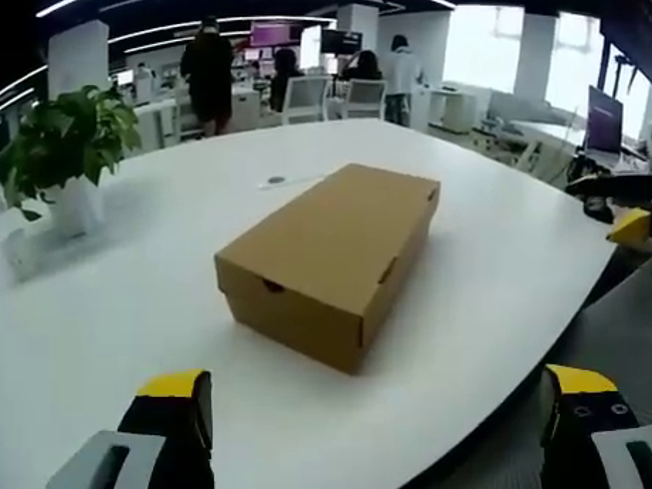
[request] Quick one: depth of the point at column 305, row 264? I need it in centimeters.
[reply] 26.4 cm, roughly.
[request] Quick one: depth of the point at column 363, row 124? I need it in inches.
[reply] Looks like 48.0 in.
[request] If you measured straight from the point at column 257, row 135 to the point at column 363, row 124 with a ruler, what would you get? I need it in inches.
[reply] Straight line: 18.3 in.
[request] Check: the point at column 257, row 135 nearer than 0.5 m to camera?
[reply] No
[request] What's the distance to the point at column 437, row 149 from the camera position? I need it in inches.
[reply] 35.9 in.
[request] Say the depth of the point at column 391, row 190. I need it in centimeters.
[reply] Close to 39.4 cm.
